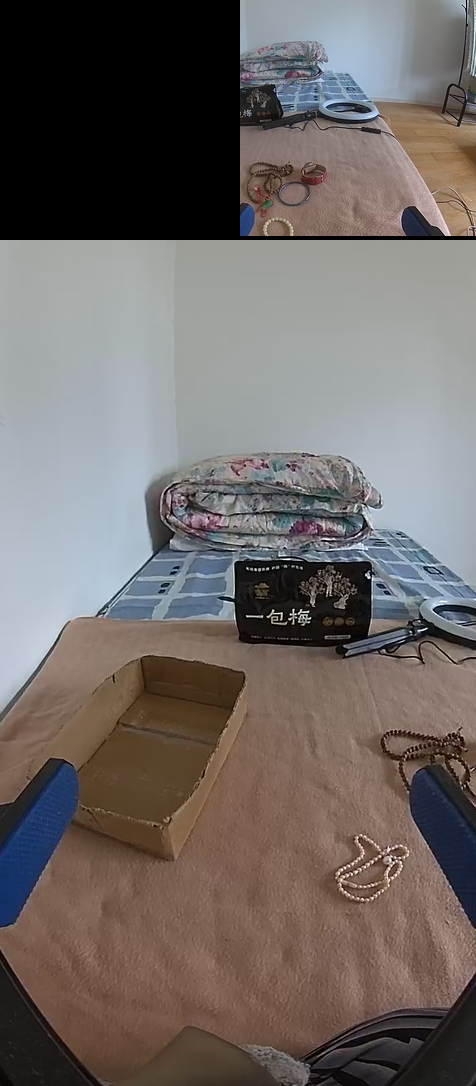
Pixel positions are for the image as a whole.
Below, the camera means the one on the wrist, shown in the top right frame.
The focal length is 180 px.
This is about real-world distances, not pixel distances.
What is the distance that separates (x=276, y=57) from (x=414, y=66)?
57.02 inches

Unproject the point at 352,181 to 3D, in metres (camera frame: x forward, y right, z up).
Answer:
(0.396, -0.011, -0.148)

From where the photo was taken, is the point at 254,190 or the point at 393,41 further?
the point at 393,41

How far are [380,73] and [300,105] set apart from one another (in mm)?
1236

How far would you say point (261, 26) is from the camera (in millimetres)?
1414

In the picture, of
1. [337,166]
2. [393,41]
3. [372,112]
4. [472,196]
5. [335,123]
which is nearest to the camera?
[337,166]

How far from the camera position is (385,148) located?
1.788 feet

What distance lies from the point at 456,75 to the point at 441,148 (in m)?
1.294

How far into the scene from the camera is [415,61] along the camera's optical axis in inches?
74.42

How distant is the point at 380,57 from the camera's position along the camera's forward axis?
181.3cm

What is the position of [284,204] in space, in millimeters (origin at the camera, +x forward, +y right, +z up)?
(310, -149, -176)

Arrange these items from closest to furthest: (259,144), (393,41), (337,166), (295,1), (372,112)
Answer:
(337,166), (259,144), (372,112), (295,1), (393,41)

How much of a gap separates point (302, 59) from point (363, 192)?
1110 mm

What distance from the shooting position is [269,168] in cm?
39.2

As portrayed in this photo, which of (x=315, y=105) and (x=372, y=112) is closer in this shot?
(x=372, y=112)

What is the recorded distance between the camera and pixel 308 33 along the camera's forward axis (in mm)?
1565

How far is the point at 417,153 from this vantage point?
1.141m

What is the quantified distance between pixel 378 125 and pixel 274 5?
1.587m

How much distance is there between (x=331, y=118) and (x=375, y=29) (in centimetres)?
139.0

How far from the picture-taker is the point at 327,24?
157.2 centimetres

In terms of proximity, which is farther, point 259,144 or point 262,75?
point 262,75

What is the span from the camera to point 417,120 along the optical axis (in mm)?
1652

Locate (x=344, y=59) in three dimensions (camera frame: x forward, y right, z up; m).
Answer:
(1.749, -0.117, 0.601)
